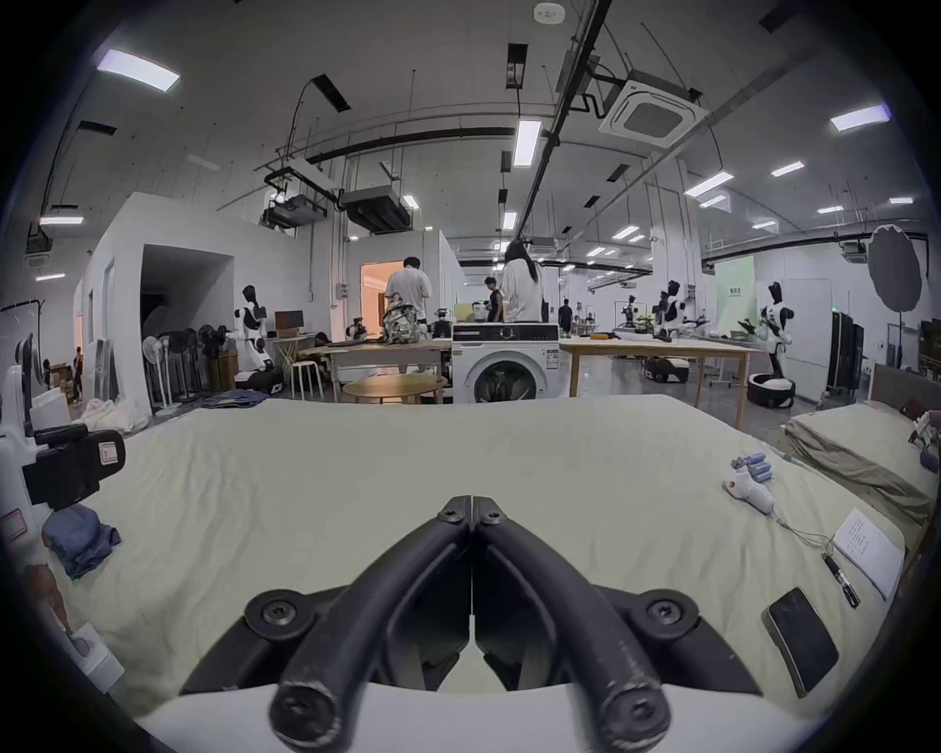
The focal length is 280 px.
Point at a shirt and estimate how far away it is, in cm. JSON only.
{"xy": [521, 294], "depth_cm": 249.5}
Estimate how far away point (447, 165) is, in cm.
600.4
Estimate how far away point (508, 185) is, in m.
7.02
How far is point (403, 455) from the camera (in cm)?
62.1
